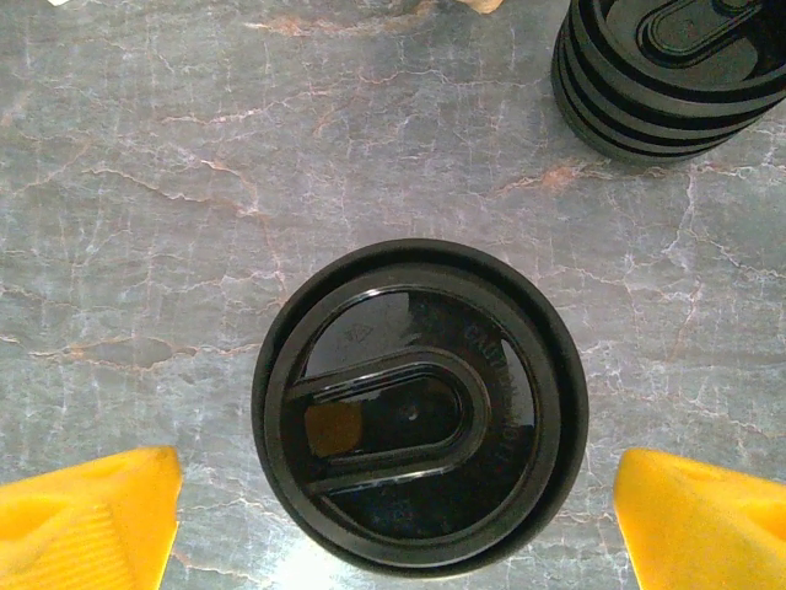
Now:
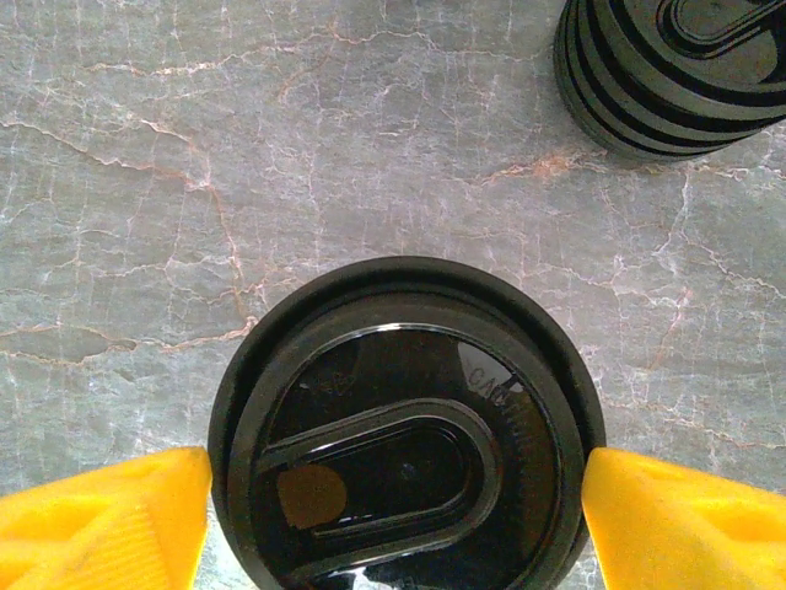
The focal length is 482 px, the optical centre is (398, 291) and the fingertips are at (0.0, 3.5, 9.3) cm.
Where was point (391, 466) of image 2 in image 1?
[398, 407]
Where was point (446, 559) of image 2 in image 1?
[439, 487]
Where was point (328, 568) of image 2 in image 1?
[341, 485]
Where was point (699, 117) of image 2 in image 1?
[685, 118]
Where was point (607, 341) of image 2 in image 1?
[623, 335]
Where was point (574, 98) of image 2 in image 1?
[571, 114]
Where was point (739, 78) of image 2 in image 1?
[720, 79]
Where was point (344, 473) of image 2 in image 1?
[359, 411]
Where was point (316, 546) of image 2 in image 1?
[333, 469]
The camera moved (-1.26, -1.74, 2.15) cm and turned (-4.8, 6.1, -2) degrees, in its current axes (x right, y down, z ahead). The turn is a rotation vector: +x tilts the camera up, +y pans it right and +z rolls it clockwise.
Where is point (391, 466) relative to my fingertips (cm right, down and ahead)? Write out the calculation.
In image 1: (398, 407)
Lens distortion: small
Corrected for the turn = (398, 407) rotated by (4.8, -6.1, 2) degrees = (344, 365)
Disparity in y = 365 − 466 = -101 px
Pixels from centre = 365 − 291 = 74 px
Depth = (focal length × move down − pixels from centre × move ahead) ÷ disparity = (482 × (-1.74) − 74 × 2.15) ÷ (-101) = (-838.68 − 159.1) ÷ (-101) = -997.78 ÷ (-101) = 9.9 cm
Right of the camera = (x − centre x) × depth ÷ focal length = (391 − 398) × 9.9 ÷ 482 = -0.1 cm
Down from the camera = (y − centre y) × depth ÷ focal length = (466 − 291) × 9.9 ÷ 482 = 3.6 cm
From the fingertips = (right, down, depth) − fingertips = (-0.1, 3.6, 9.9) − (0.0, 3.5, 9.3) = (-0.1, 0.1, 0.6) cm
Between the fingers? yes
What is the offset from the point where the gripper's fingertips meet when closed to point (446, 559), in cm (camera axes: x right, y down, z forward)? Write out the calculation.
In image 1: (439, 487)
Lens distortion: small
Corrected for the turn = (439, 487) rotated by (4.8, -6.1, 2) degrees = (381, 441)
Disparity in y = 441 − 559 = -118 px
Pixels from centre = 441 − 291 = 150 px
Depth = (focal length × move down − pixels from centre × move ahead) ÷ disparity = (482 × (-1.74) − 150 × 2.15) ÷ (-118) = (-838.68 − 322.5) ÷ (-118) = -1161.18 ÷ (-118) = 9.8 cm
Right of the camera = (x − centre x) × depth ÷ focal length = (446 − 398) × 9.8 ÷ 482 = 1.0 cm
Down from the camera = (y − centre y) × depth ÷ focal length = (559 − 291) × 9.8 ÷ 482 = 5.4 cm
From the fingertips = (right, down, depth) − fingertips = (1.0, 5.4, 9.8) − (0.0, 3.5, 9.3) = (1.0, 1.9, 0.5) cm
Between the fingers? no
